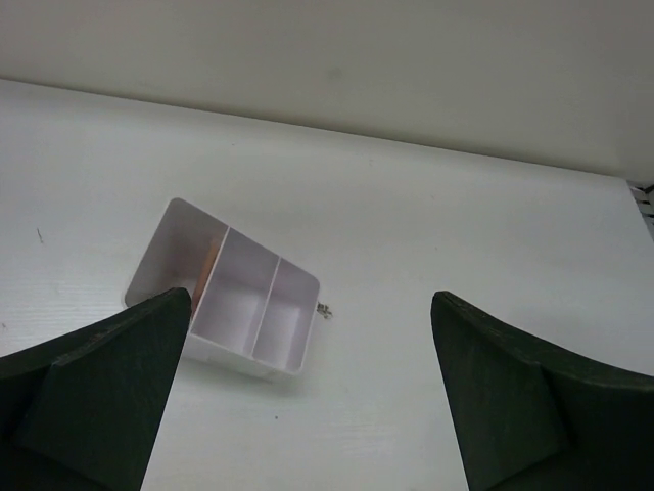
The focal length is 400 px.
<question>Need depth of pixel x=73, y=378 from the camera. Use meters. Round it. Number only.</question>
<answer>0.08</answer>
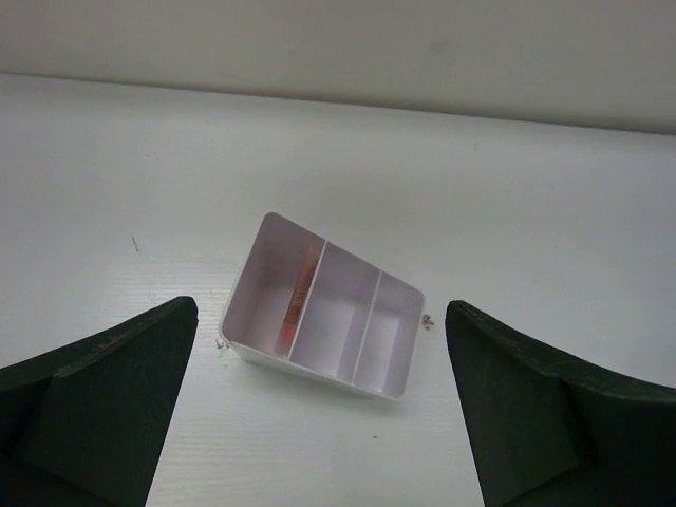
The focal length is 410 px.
<question>Need depth of pixel x=582, y=367 from the camera. Use meters. Round it. Number only.</question>
<answer>0.09</answer>
